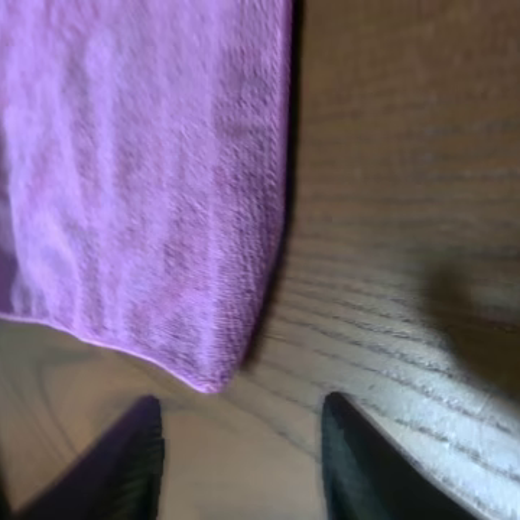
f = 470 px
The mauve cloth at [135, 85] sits 150 millimeters from the gripper's fingertips.
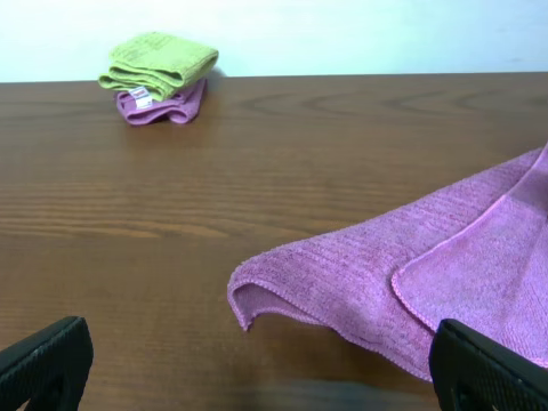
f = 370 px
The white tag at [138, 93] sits 428 millimeters from the gripper's fingertips.
